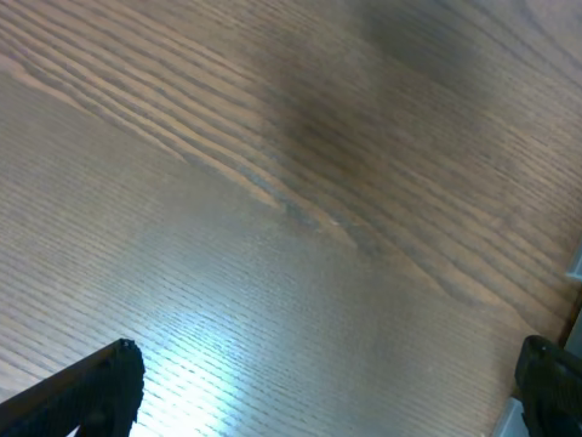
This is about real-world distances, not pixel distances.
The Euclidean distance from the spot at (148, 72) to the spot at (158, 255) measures 0.131 m.
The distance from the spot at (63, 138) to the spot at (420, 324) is 0.287 m.
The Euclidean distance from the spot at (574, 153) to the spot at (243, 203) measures 0.263 m.
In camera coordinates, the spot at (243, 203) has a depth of 0.286 m.
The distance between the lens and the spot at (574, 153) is 0.295 m.
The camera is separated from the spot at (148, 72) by 0.289 m.
